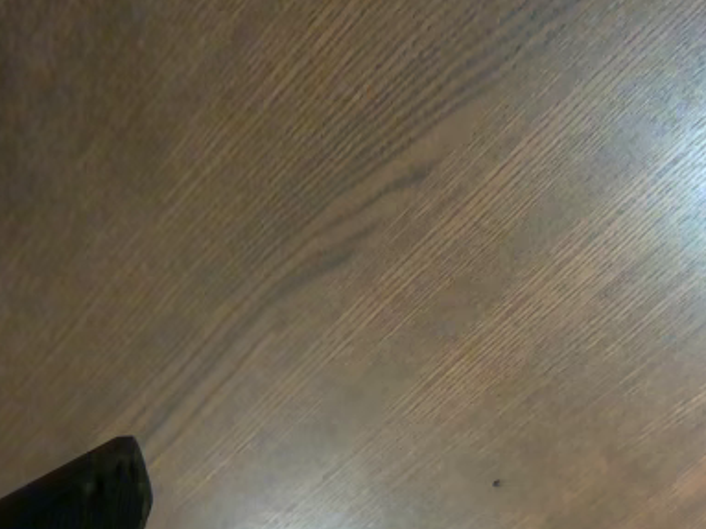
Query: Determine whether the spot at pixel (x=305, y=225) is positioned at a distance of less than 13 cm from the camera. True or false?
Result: false
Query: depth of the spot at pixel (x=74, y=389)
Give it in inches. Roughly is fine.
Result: 12 in
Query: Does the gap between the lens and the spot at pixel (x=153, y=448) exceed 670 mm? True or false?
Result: false
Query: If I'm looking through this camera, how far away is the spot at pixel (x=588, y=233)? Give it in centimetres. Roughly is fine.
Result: 26 cm
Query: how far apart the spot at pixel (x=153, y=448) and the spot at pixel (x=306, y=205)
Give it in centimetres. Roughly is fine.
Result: 15 cm
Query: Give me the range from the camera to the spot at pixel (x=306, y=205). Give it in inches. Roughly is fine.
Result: 10 in
